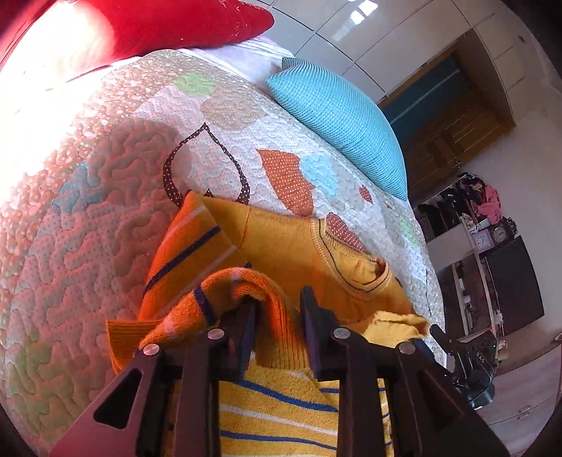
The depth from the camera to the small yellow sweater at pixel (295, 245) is 9 in.
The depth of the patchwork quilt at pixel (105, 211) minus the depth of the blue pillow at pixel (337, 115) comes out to -9 in.
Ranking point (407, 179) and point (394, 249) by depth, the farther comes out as point (407, 179).
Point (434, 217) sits 73 in from the camera.
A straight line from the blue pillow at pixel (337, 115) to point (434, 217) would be 84 in long.
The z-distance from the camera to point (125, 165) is 6 in.
